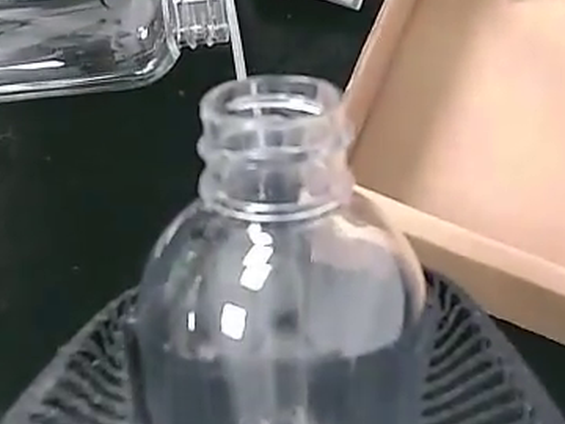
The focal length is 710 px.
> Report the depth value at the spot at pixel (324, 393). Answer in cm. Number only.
10.2
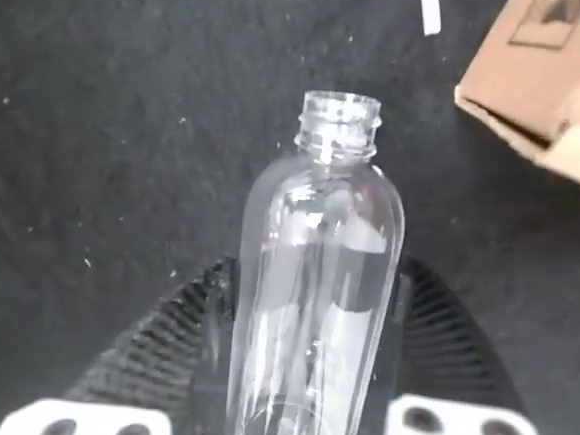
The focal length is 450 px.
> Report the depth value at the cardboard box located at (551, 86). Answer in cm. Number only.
7.7
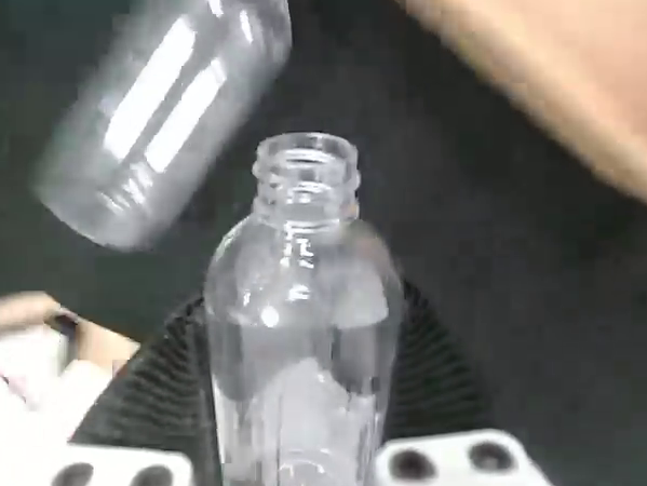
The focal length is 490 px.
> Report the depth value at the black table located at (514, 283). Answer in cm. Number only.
21.4
